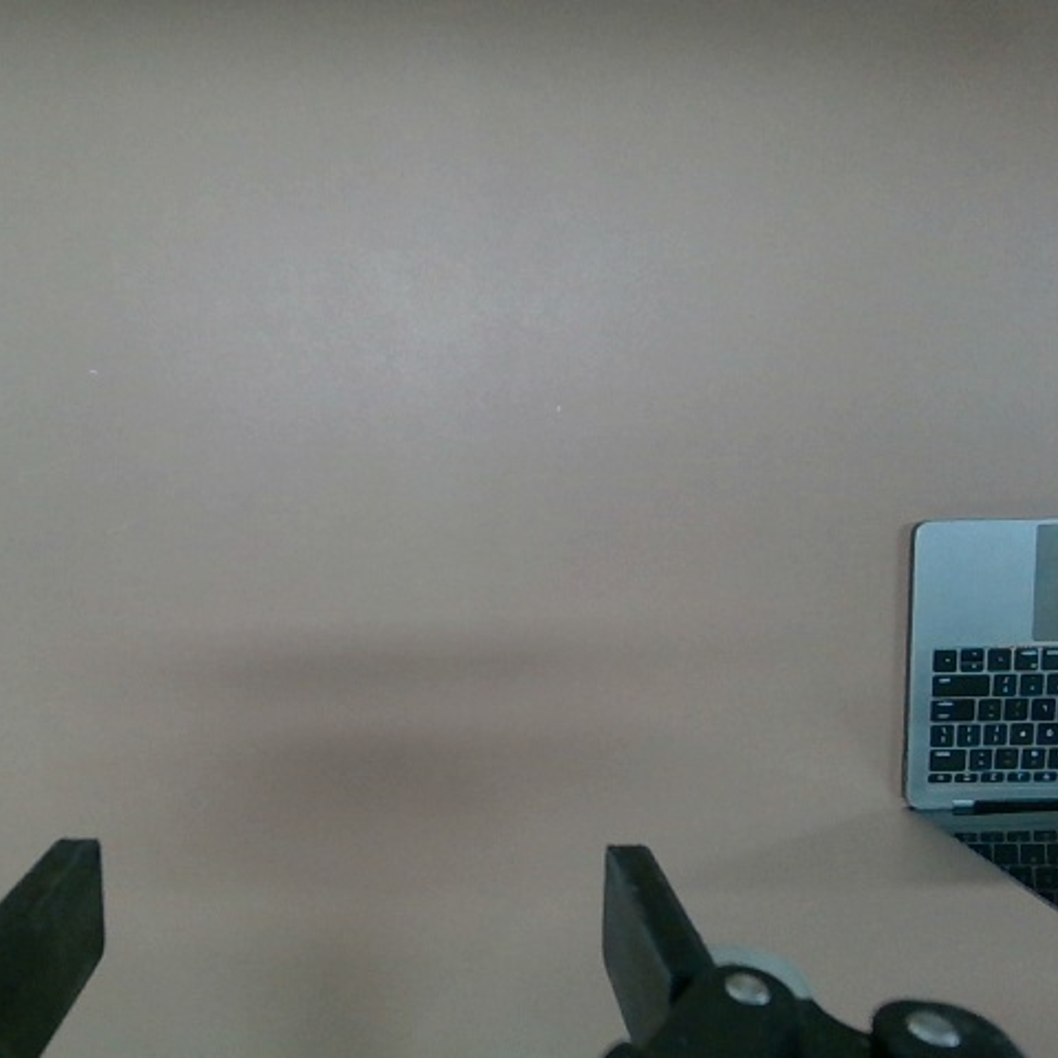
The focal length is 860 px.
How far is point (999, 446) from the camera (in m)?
0.596
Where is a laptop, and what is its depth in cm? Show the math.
Pixel: (1008, 600)
Edge pixels: (1006, 521), (1006, 871)
Apparent span = 871 - 521 = 350 px
True span ~ 25.7 cm
Distance from the camera = focal length * true span / apparent span = 860 * 25.7 / 350 = 63.1 cm
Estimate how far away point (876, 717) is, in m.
0.616
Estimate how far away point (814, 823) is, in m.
0.625
